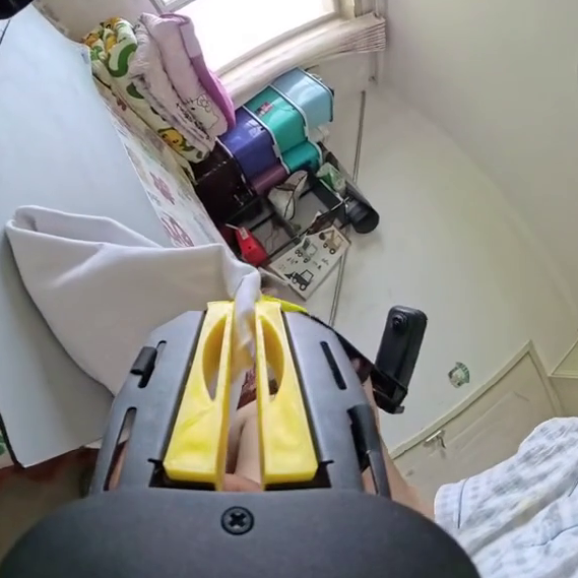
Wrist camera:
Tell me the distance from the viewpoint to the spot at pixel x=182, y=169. Approximately 108.0 inches.
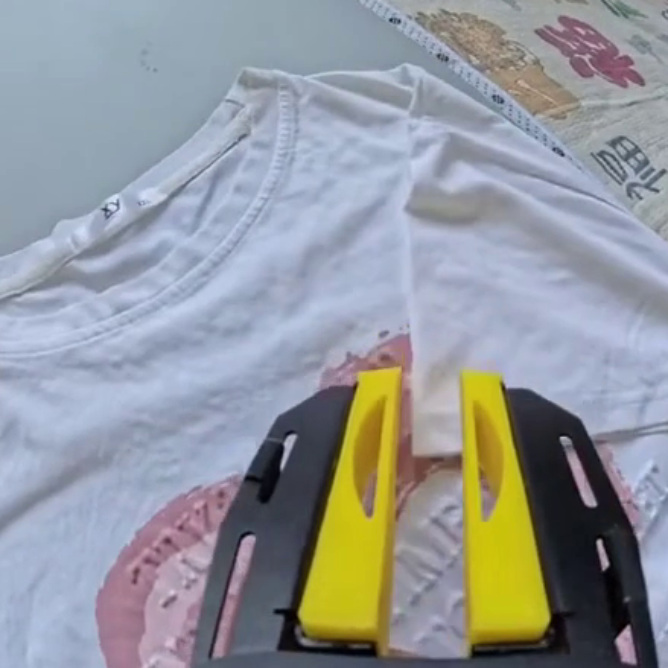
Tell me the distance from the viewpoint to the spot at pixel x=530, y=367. Approximately 12.9 inches.
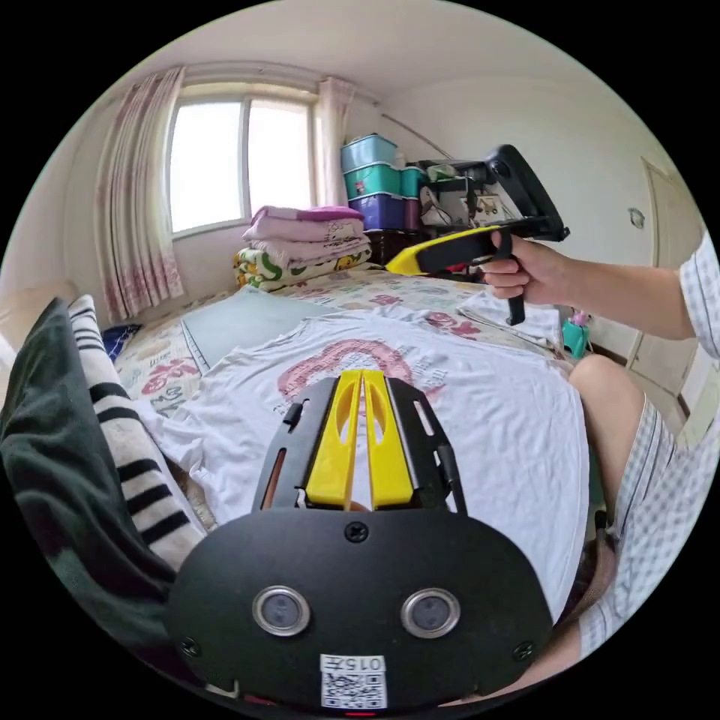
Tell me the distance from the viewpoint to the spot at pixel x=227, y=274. Approximately 91.3 inches.
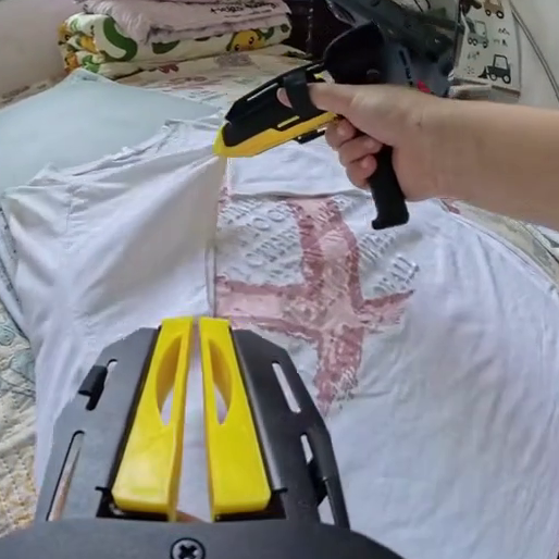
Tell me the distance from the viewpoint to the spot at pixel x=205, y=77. Approximately 56.9 inches.
